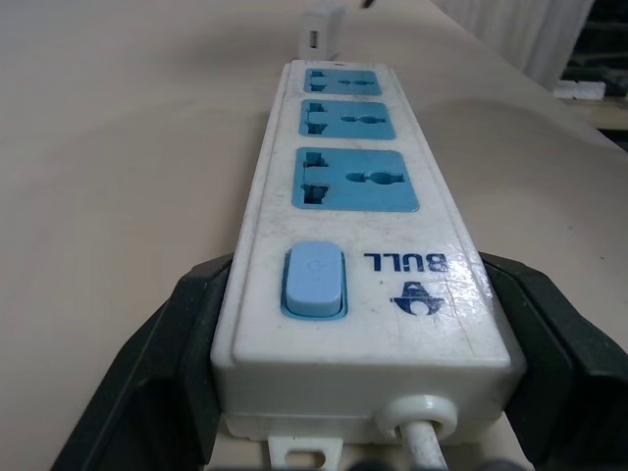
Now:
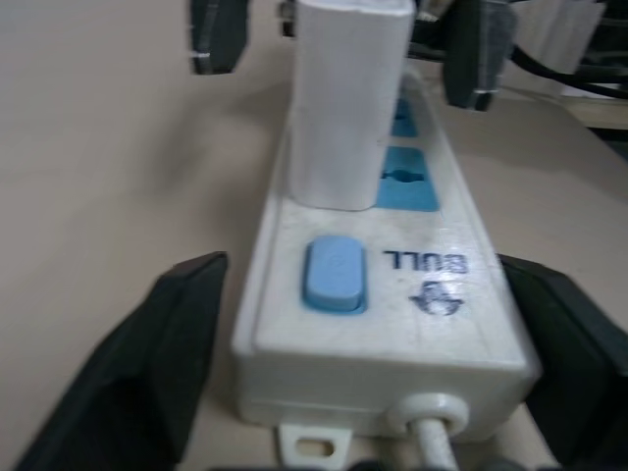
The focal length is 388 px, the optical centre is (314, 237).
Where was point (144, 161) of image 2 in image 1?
[114, 183]
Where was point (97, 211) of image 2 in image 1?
[66, 236]
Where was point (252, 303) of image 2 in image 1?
moved
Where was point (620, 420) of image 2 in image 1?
on the gripper
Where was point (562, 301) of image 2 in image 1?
on the gripper
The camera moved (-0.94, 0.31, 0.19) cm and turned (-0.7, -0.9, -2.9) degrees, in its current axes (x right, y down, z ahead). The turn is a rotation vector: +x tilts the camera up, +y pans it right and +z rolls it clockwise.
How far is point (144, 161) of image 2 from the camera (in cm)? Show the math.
Match in image 1: (114, 183)
Lens distortion: small
Corrected for the turn = (114, 183) rotated by (0.7, 0.9, 2.9) degrees = (124, 169)
Disparity in x = 124 - 144 = -20 px
Pixels from centre = 124 - 314 = -190 px
Depth = (focal length * move right - pixels from centre * move ahead) / disparity = (388 * (-0.94) - (-190) * 0.19) / (-20) = (-364.72 - (-36.1)) / (-20) = -328.62 / (-20) = 16.4 cm
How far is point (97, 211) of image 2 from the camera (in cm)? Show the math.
Match in image 1: (66, 236)
Lens distortion: small
Corrected for the turn = (66, 236) rotated by (0.7, 0.9, 2.9) degrees = (75, 219)
Disparity in x = 75 - 97 = -22 px
Pixels from centre = 75 - 314 = -239 px
Depth = (focal length * move right - pixels from centre * move ahead) / disparity = (388 * (-0.94) - (-239) * 0.19) / (-22) = (-364.72 - (-45.41)) / (-22) = -319.31 / (-22) = 14.5 cm
